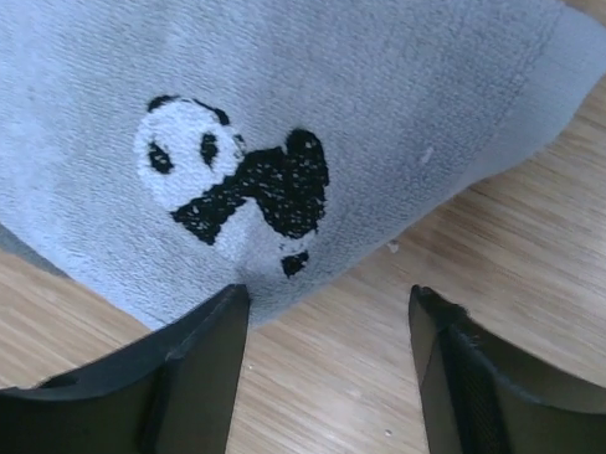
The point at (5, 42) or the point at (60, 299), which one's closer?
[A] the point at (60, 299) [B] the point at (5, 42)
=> B
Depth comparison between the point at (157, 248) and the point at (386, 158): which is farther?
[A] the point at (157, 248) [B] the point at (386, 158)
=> A
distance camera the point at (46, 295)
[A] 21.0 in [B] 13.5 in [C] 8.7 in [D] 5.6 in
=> C
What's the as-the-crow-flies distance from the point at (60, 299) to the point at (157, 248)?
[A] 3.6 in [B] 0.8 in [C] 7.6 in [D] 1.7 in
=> A
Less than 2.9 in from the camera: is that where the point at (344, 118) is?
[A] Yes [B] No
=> B
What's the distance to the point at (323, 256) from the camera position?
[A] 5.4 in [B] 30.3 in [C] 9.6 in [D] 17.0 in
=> A
